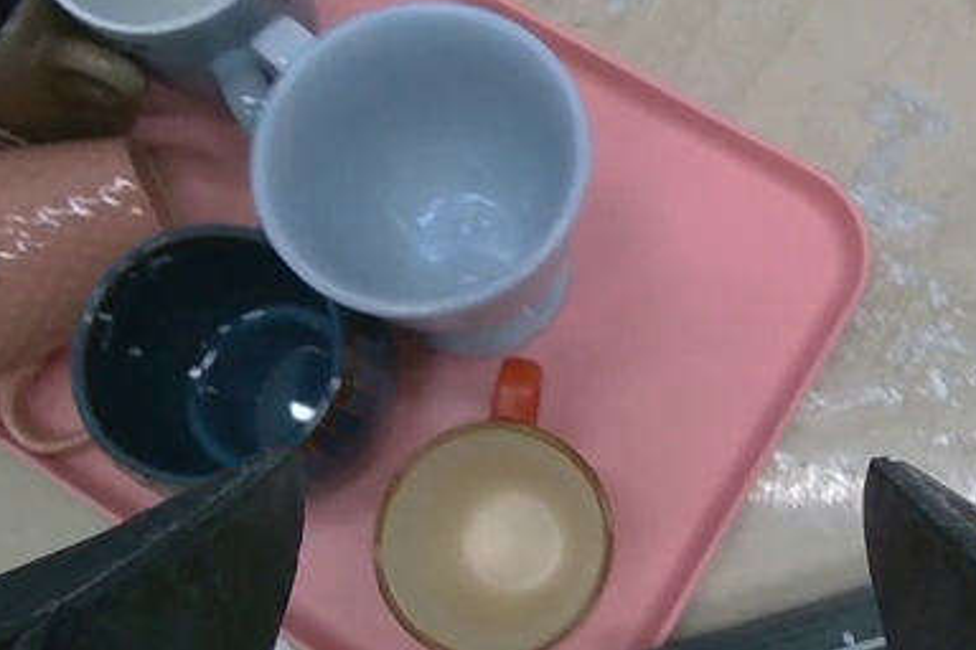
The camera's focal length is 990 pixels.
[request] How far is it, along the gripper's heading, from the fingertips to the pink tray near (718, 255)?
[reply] About 16.2 centimeters.
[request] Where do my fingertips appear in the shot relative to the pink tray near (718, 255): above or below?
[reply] Below.
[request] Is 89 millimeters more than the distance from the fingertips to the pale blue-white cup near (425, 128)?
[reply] No.
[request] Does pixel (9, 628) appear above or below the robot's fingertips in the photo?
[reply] Below.
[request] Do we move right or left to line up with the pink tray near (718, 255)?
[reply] Right.
